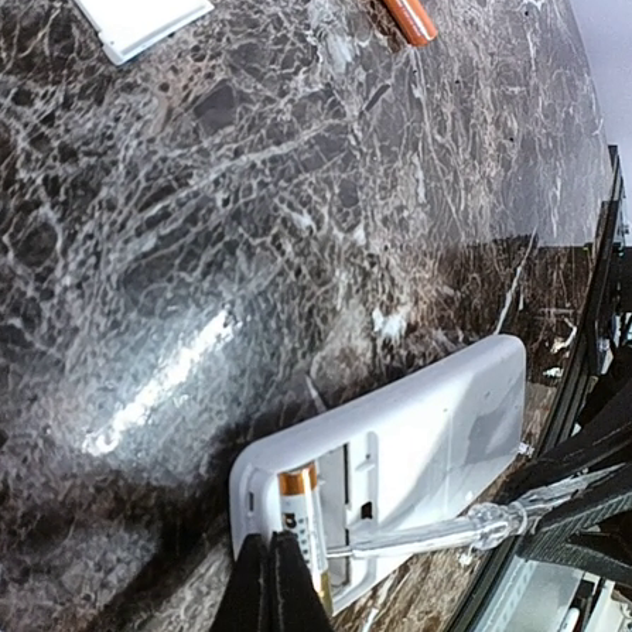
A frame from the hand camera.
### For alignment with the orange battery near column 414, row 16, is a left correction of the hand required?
No

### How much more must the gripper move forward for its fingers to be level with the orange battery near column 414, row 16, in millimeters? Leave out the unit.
95

